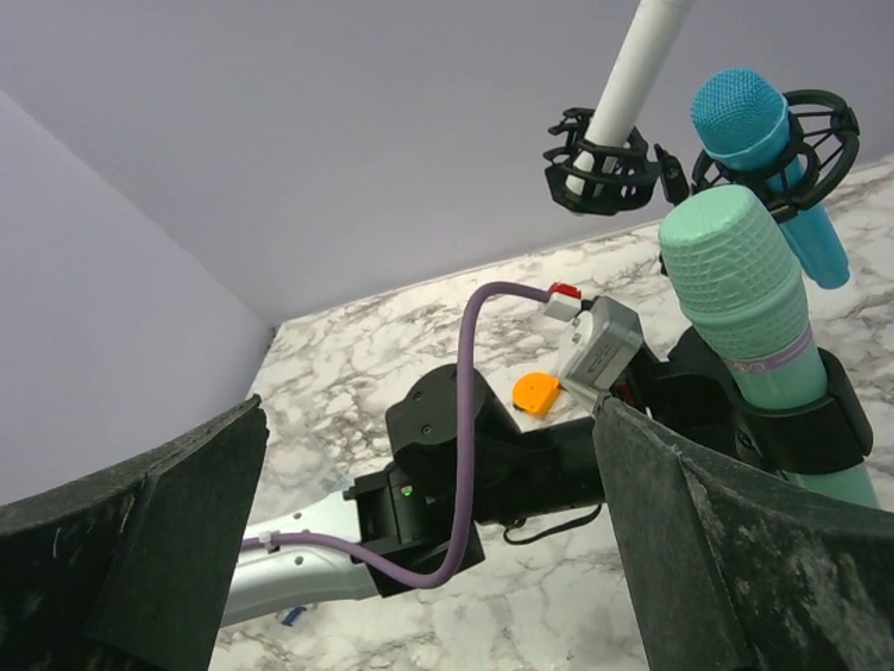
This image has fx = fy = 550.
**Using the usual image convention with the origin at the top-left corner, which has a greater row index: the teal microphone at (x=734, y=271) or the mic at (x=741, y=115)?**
the teal microphone

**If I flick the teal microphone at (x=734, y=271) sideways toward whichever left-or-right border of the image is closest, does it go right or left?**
right

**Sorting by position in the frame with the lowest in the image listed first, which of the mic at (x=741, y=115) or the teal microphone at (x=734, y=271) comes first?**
the teal microphone

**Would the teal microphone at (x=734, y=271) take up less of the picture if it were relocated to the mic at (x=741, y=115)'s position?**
yes

